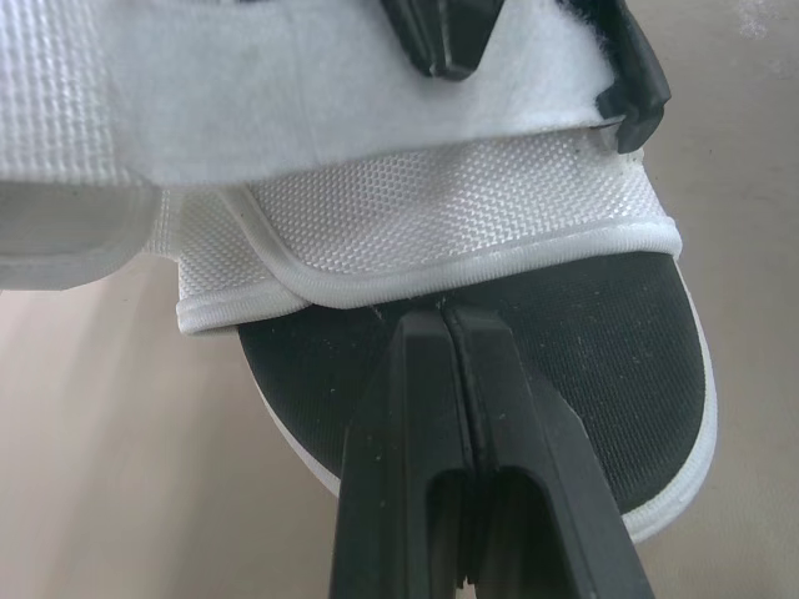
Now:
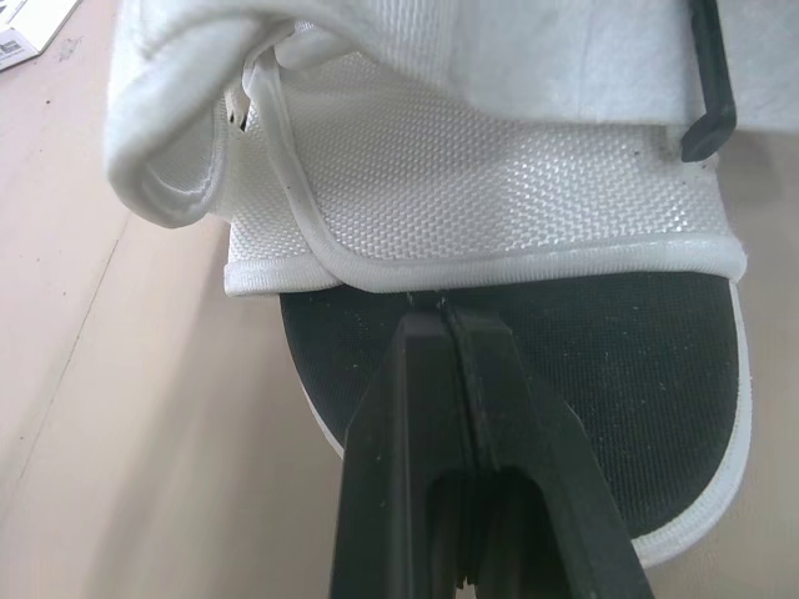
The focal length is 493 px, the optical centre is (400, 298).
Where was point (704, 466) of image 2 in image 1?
moved
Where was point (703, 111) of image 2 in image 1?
moved
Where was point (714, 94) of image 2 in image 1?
moved
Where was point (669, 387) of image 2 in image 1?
moved
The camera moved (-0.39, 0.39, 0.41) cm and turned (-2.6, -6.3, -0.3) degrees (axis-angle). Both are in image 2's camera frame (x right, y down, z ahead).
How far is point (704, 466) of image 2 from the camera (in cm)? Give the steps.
Same point in image 1: it moved, so can't triangulate
Estimated depth ≈ 8.5 cm
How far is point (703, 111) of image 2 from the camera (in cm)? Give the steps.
Same point in image 1: it moved, so can't triangulate
Estimated depth ≈ 8.2 cm
